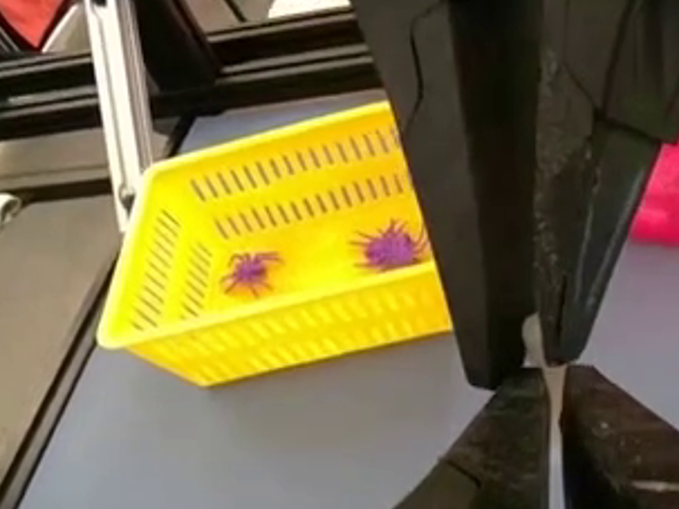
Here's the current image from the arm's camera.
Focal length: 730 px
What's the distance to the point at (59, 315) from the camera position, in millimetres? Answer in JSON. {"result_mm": 1640}
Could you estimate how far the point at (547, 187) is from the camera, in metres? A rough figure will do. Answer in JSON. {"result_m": 0.09}
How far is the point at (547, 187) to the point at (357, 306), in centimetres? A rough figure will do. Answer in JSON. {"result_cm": 21}
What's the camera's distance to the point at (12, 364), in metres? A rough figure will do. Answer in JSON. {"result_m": 1.59}
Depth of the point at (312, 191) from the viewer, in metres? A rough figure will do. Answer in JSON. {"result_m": 0.38}
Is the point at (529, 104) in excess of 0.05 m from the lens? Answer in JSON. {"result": true}
